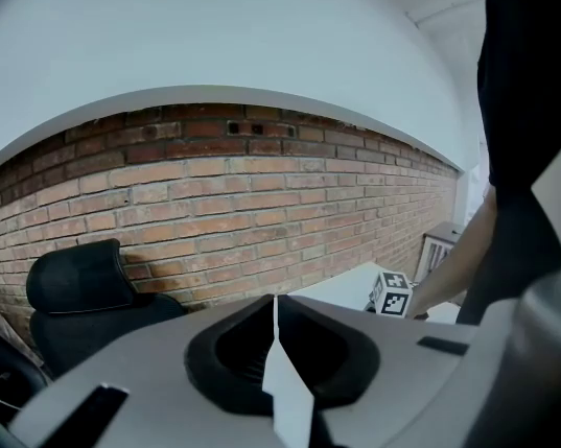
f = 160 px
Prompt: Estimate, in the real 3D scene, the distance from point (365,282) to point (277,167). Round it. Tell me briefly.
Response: Around 0.65 m.

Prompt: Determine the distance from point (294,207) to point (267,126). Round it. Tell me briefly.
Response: Best guess: 0.29 m.

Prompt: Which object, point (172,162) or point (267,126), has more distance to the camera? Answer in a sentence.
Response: I'd go with point (267,126).

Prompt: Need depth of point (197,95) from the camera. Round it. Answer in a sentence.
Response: I'd estimate 0.28 m.

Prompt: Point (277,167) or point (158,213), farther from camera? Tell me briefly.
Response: Point (277,167), by depth.

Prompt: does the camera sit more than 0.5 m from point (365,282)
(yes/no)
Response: yes

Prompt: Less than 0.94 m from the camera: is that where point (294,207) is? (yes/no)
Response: yes

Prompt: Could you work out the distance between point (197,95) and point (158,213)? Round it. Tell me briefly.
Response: Just about 0.34 m.

